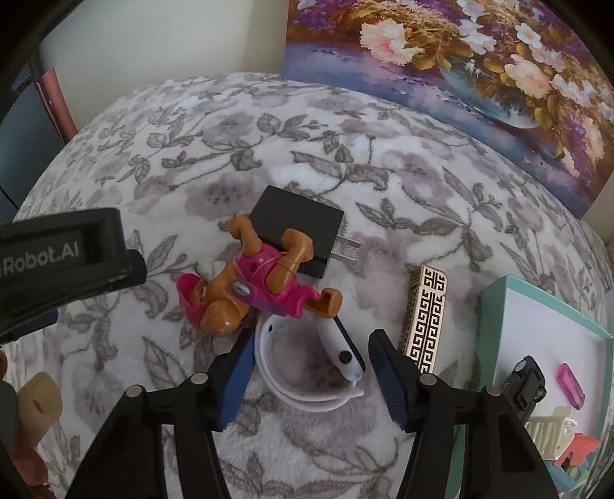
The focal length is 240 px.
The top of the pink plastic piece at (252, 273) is 44 mm above the bed.
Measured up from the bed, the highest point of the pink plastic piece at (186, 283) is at 33 mm.
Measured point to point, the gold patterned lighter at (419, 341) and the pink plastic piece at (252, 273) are 95 mm apart.
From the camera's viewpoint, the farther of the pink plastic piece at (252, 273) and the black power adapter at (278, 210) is the black power adapter.
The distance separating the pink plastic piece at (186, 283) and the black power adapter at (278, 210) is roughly 65 mm.
